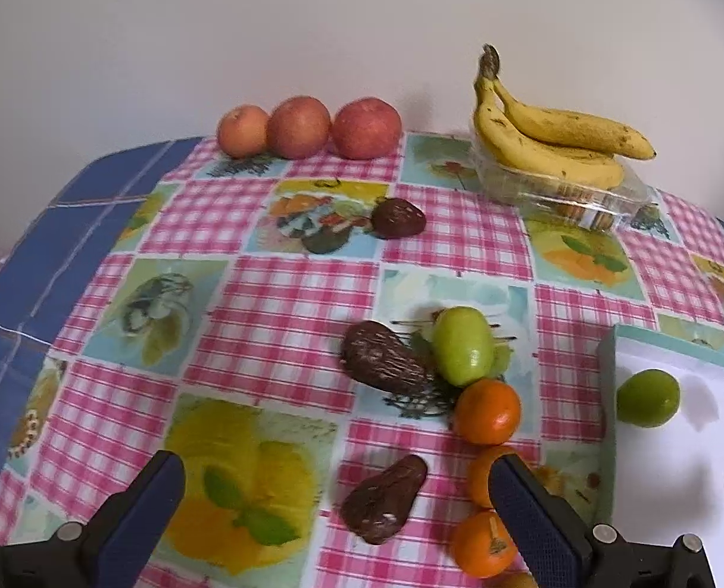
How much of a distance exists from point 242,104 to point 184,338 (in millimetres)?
365

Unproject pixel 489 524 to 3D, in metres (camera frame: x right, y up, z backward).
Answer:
(0.064, -0.107, -0.141)

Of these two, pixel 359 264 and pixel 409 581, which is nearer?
pixel 409 581

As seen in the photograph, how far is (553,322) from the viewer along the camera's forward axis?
0.245m

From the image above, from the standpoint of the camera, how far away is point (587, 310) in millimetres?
247

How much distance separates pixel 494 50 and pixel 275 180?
0.261 meters

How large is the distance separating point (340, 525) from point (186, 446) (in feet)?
0.360

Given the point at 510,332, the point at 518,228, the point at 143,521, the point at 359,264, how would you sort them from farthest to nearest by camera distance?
the point at 518,228 → the point at 359,264 → the point at 510,332 → the point at 143,521

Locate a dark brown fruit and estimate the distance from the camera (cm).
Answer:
(383, 500), 15.3 cm

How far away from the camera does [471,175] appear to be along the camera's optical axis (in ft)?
1.223

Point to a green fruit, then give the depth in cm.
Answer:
[464,346], 20.2 cm

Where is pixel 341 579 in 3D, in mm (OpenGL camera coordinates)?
(-8, -148, -148)

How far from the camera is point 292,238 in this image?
30.6 centimetres

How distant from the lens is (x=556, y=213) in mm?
311

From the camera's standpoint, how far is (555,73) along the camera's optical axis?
33.4cm

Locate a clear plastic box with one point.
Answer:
(566, 199)

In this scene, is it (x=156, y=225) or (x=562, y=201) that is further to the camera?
(x=156, y=225)

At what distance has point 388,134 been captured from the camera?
1.203ft

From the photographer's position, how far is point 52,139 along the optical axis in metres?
0.485

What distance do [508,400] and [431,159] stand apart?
0.984 ft
